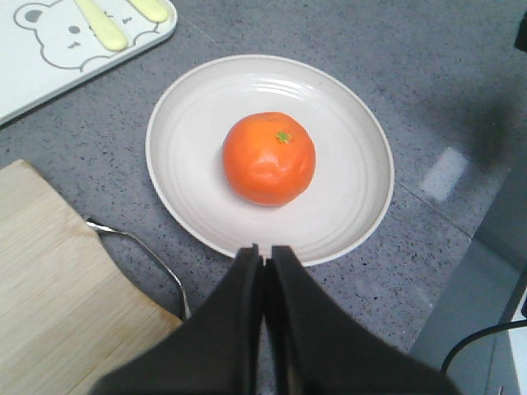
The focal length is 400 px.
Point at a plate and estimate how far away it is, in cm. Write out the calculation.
Position in the image: (333, 216)
Edges: (146, 143), (393, 173)
Apparent size = sqrt((393 - 146)^2 + (173 - 143)^2) = 249 px
True size: about 19.7 cm
Distance = focal length * true size / apparent size = 400 * 19.7 / 249 = 31.6 cm
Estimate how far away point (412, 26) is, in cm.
47.7
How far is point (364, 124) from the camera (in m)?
0.36
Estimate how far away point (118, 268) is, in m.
0.28
